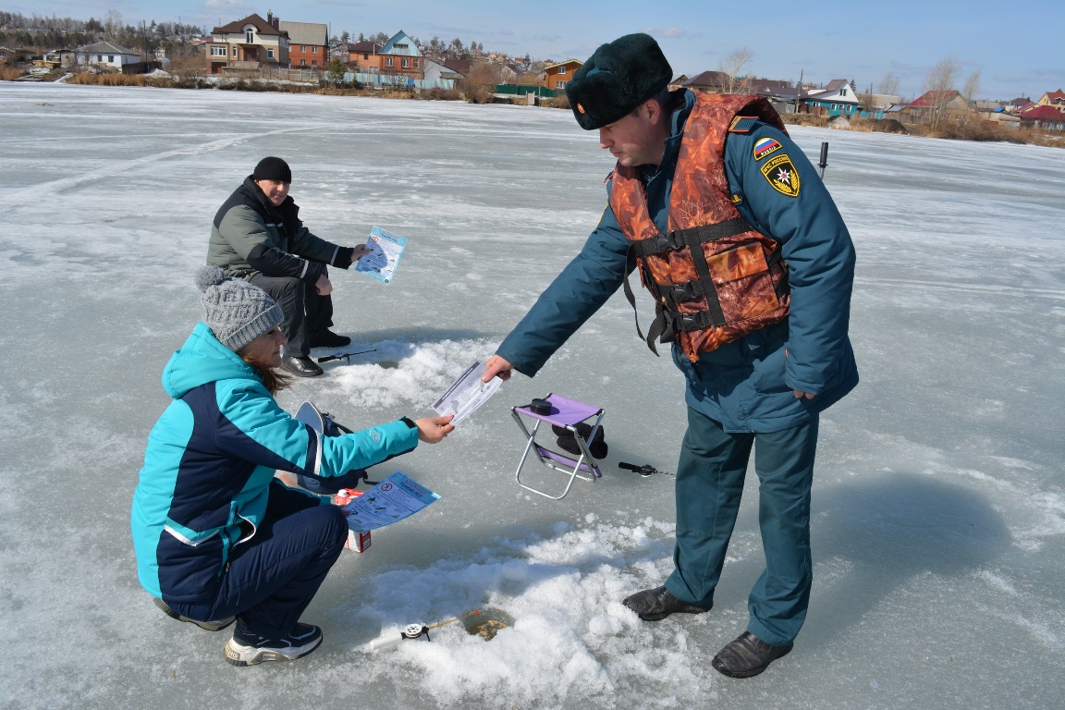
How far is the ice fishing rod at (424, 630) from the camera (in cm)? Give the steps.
Endpoints: (368, 644), (481, 612)
Physical size ≈ 38.3 cm
Apparent size = √((481 - 368)² + (644 - 612)²) = 117 px
Focal length ≈ 760 px
Distance = focal length × physical size / apparent size = 760 × 38.3 / 117 = 248.8 cm
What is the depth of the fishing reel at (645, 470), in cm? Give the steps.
Endpoints: (619, 468), (672, 473)
Physical size ≈ 24.9 cm
Apparent size = √((672 - 619)² + (473 - 468)²) = 53 px
Distance = focal length × physical size / apparent size = 760 × 24.9 / 53 = 357.1 cm
